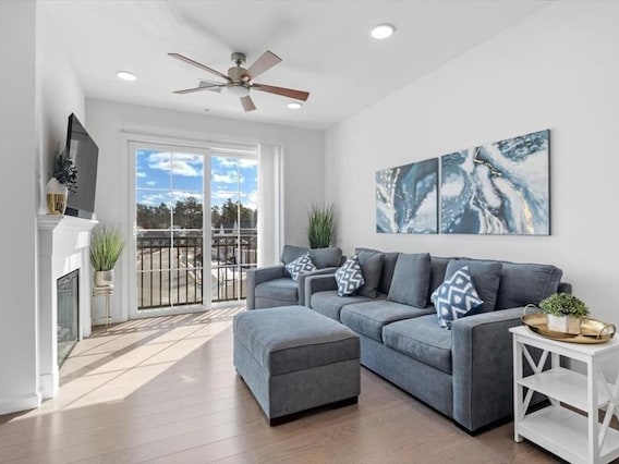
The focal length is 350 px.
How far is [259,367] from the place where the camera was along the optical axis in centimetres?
218

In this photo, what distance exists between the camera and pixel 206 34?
281cm

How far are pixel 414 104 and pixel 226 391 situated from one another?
324cm

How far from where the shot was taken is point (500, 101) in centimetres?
271

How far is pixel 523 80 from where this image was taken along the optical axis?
2.54 m

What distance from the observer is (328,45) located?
293cm

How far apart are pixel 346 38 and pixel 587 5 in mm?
1640

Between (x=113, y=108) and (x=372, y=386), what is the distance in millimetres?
4274

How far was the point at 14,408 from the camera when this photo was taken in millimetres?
2289

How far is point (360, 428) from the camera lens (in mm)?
2002

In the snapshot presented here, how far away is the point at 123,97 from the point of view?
165 inches

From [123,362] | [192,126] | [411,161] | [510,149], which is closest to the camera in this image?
[510,149]

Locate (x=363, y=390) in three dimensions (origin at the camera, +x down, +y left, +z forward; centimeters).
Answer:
(114, -39, 248)

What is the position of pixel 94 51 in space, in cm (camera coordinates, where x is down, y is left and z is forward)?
(-159, 188, 314)

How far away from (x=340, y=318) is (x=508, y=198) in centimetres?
169

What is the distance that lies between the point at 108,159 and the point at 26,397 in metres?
2.85

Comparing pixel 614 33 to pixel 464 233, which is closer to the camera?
pixel 614 33

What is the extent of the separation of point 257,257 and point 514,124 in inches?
147

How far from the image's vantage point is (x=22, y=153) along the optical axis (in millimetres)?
2327

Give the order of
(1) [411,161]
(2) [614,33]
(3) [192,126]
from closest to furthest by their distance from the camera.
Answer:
(2) [614,33] → (1) [411,161] → (3) [192,126]

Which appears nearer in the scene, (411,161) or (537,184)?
(537,184)

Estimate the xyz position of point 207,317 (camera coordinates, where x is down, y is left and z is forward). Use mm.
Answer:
(1119, 1326, 4604)

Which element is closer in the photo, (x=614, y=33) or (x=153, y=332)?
(x=614, y=33)
